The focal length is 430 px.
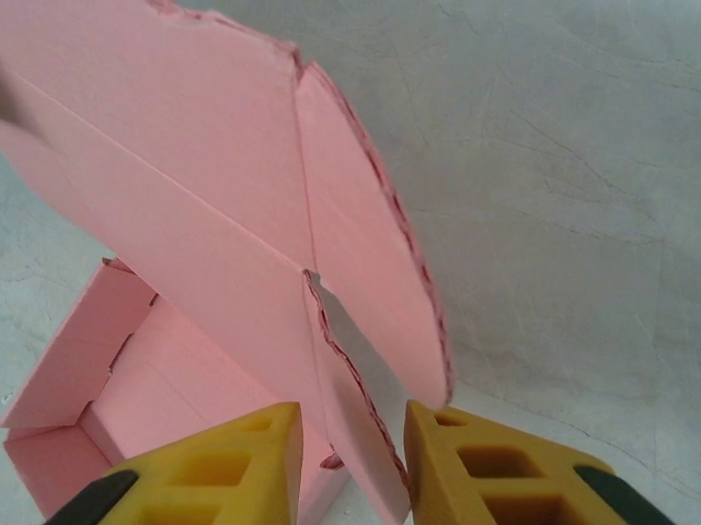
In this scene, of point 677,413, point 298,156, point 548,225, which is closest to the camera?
point 298,156

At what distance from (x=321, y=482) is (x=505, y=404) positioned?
0.08 m

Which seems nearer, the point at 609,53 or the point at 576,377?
the point at 576,377

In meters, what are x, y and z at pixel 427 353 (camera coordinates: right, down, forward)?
(0.013, 0.015, 0.070)

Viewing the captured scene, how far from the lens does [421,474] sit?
0.07 metres

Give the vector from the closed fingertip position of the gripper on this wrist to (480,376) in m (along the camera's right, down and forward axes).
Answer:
(0.054, 0.012, 0.085)

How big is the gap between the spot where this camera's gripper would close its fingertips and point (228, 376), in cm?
14.4

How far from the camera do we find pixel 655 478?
5.91 inches

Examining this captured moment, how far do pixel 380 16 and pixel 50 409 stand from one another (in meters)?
0.28

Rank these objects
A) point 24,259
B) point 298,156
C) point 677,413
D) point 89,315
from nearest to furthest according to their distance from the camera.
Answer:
point 298,156 → point 677,413 → point 89,315 → point 24,259

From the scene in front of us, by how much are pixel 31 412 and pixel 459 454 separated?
239mm

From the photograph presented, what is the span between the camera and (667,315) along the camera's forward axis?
0.520ft

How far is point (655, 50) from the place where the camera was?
0.587ft

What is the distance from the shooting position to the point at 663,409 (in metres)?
0.15

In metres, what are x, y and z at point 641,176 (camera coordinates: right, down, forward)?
(0.119, -0.035, 0.171)

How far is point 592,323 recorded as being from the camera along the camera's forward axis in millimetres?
167

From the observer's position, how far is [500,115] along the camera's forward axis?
0.649ft

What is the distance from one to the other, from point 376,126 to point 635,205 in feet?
0.40

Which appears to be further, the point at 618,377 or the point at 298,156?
the point at 618,377

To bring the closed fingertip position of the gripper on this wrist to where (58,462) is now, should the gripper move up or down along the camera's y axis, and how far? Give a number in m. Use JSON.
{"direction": "down", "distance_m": 0.066}

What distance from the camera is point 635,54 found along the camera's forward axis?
7.15 inches

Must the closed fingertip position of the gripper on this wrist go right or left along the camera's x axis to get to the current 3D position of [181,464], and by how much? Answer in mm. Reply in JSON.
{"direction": "left", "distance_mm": 27}

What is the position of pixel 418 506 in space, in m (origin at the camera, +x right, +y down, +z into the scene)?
(0.014, 0.045, 0.079)

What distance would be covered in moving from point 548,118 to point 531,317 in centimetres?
8.9

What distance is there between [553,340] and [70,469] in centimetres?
24.8

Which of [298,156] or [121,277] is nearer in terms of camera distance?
[298,156]

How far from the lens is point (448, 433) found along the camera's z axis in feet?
0.24
